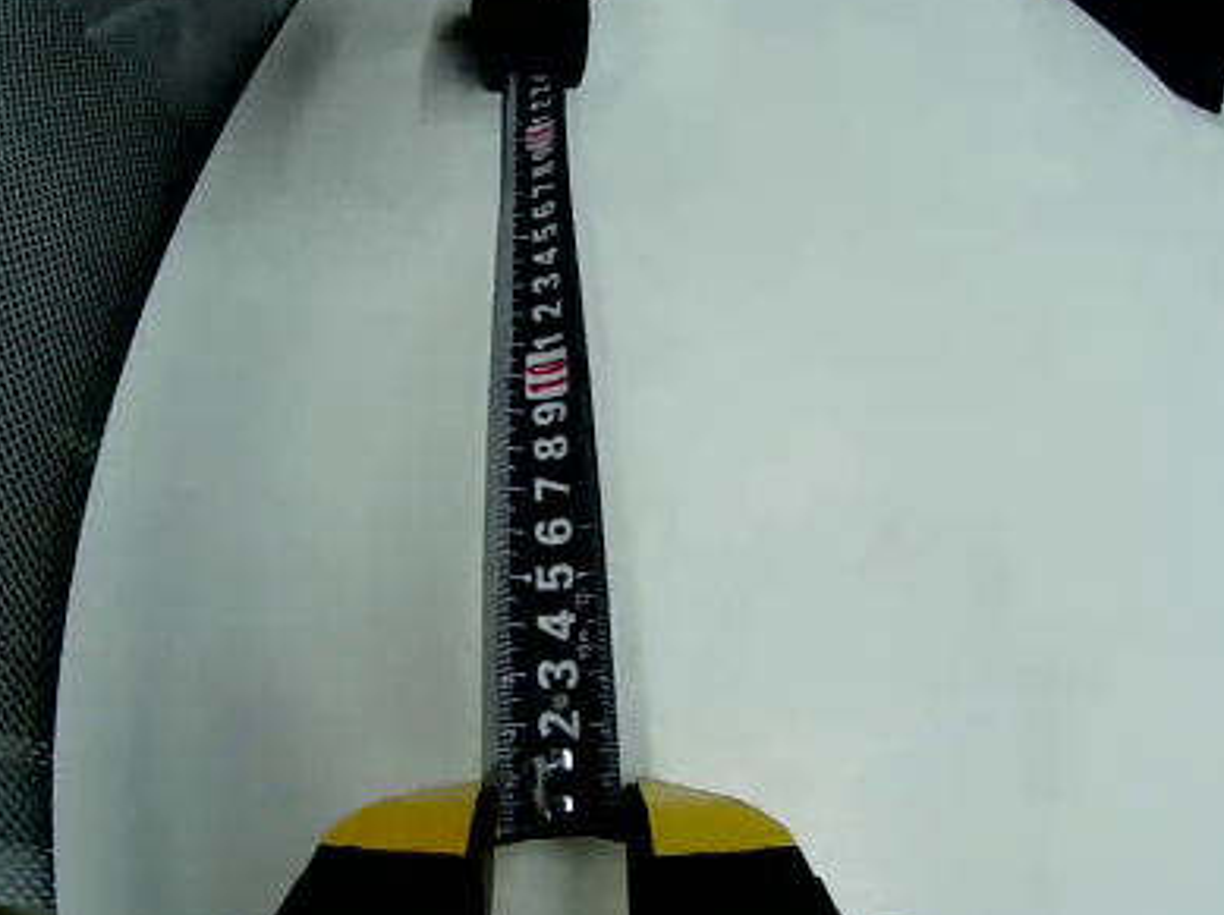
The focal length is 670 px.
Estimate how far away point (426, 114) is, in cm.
22.5
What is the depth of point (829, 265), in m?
0.177
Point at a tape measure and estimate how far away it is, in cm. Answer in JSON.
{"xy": [552, 737], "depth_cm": 12.0}
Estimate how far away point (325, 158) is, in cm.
22.0
